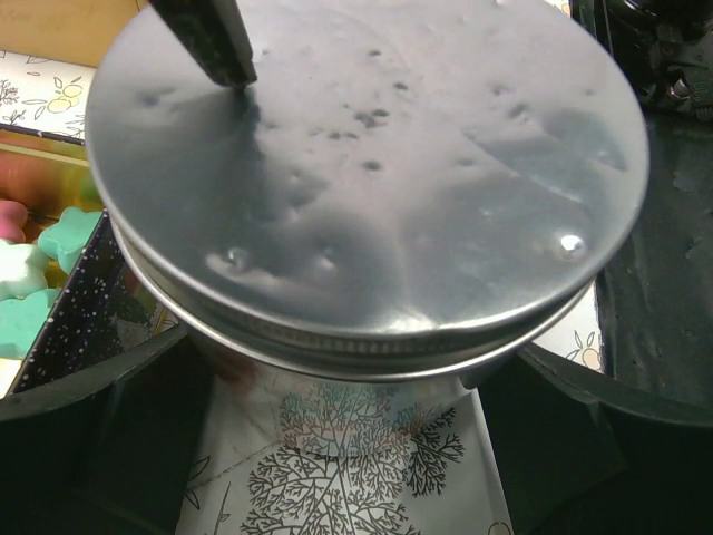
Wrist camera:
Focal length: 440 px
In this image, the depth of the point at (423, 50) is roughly 73 mm.
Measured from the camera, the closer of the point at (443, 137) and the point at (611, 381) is the point at (443, 137).
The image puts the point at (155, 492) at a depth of 99 mm.
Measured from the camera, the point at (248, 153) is 61 mm away.
